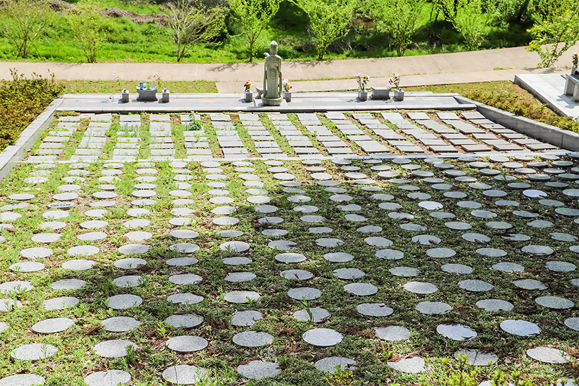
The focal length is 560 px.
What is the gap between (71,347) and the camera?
343cm

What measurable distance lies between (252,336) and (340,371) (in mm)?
680

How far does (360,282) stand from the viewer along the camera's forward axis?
4367mm

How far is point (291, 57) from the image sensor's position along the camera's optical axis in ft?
73.8

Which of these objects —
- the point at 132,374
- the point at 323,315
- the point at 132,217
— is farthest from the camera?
the point at 132,217

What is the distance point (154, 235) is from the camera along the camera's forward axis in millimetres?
5332

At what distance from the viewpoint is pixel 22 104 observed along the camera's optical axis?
413 inches

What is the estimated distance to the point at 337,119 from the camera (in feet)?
37.8

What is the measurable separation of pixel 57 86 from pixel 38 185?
7.16m

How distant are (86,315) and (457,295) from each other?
8.66ft

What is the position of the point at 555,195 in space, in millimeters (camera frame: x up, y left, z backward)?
(-31, -3146, -6637)

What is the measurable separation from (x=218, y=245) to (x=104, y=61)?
1626 cm

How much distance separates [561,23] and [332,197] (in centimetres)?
747

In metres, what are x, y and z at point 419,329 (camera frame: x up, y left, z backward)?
(-0.89, -0.85, -3.67)

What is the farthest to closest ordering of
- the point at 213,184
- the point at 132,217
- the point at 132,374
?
the point at 213,184 → the point at 132,217 → the point at 132,374

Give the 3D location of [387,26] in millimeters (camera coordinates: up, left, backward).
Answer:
(6332, -3731, -21391)

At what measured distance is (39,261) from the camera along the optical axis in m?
4.67

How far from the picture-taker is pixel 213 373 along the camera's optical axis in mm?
3217

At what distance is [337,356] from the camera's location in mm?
3363

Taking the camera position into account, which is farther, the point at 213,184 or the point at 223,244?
the point at 213,184

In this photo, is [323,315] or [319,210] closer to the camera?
[323,315]

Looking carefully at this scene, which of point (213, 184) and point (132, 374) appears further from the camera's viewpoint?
point (213, 184)

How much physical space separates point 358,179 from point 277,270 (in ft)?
10.0
